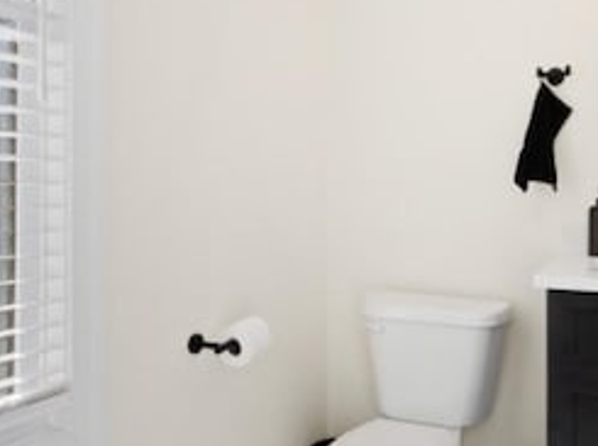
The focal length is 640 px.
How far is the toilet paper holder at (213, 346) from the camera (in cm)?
162.6
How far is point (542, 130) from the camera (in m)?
2.045
